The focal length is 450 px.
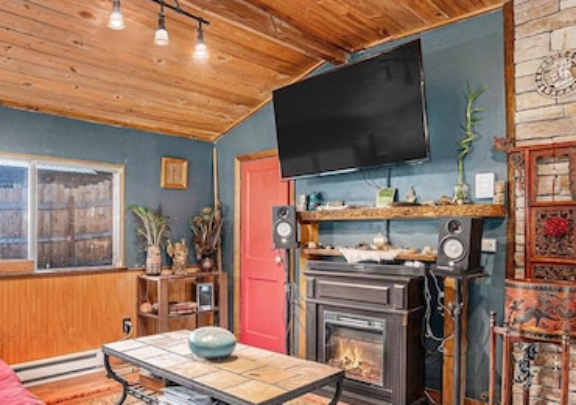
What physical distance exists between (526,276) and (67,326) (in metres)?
3.46

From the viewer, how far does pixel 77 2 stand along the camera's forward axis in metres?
2.71

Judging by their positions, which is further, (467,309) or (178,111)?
(178,111)

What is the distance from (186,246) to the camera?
455cm

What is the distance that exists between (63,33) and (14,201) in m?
1.45

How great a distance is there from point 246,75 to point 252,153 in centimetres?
85

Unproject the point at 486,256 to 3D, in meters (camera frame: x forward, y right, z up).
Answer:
(3.21, 1.30, -0.38)

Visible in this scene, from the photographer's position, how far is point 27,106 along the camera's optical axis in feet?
11.5

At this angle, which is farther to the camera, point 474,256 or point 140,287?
point 140,287

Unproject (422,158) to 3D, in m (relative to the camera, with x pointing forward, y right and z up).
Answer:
(3.20, 0.86, 0.27)

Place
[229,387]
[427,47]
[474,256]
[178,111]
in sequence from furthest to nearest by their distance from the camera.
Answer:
[178,111], [427,47], [474,256], [229,387]

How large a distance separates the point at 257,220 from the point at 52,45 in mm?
2422

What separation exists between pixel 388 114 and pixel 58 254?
2932mm

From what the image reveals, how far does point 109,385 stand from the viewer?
3.32m

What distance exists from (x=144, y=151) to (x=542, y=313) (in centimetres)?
349

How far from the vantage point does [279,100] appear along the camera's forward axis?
12.8ft

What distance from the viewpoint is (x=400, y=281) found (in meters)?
3.07

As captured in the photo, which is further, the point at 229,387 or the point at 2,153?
the point at 2,153

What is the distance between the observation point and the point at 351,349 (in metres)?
3.31

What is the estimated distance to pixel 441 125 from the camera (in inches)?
137

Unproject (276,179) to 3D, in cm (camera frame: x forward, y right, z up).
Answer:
(449, -14, 20)

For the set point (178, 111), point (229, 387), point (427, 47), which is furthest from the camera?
point (178, 111)

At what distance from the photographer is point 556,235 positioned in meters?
2.90
